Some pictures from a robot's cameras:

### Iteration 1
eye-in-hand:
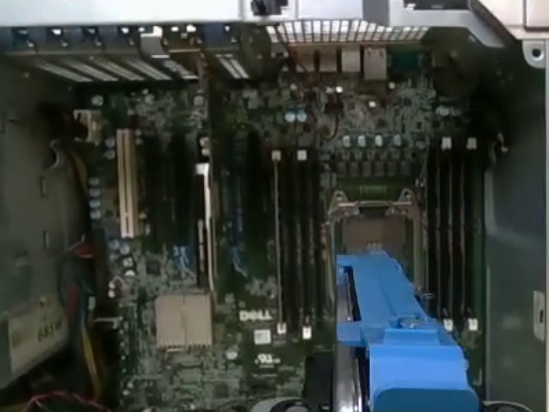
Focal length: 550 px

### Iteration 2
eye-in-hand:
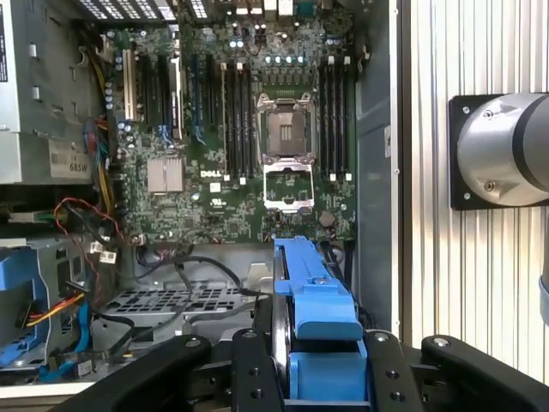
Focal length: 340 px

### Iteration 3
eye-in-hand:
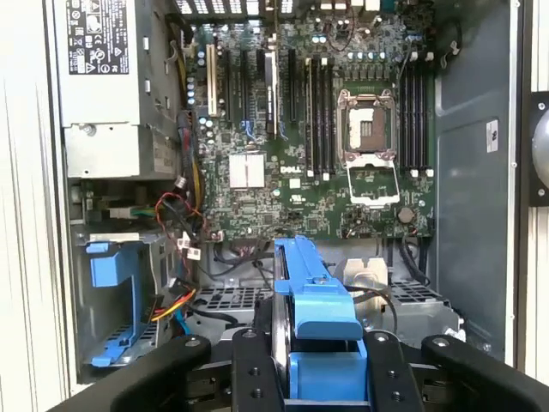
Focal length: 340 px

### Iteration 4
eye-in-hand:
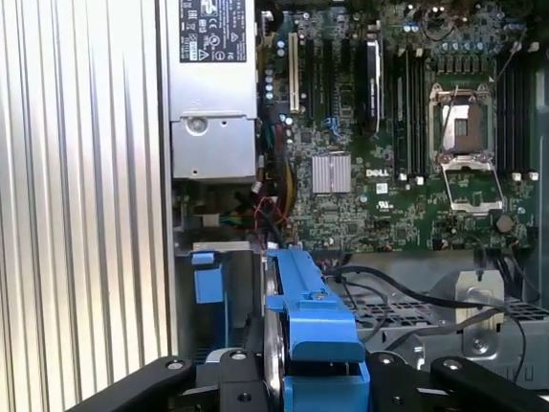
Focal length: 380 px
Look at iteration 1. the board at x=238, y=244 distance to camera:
45.6 cm
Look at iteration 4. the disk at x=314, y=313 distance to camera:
10.7 cm
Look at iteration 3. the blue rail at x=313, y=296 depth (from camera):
10.6 cm
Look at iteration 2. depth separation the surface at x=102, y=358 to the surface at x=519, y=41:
12.2 cm
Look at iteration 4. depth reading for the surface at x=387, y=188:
45.3 cm
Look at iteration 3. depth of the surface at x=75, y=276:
31.5 cm
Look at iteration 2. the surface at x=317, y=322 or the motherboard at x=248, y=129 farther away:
The motherboard at x=248, y=129
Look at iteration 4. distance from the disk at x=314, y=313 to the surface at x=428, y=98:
41.4 cm
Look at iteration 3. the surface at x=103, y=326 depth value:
35.8 cm
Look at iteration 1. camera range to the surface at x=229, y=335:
46.4 cm
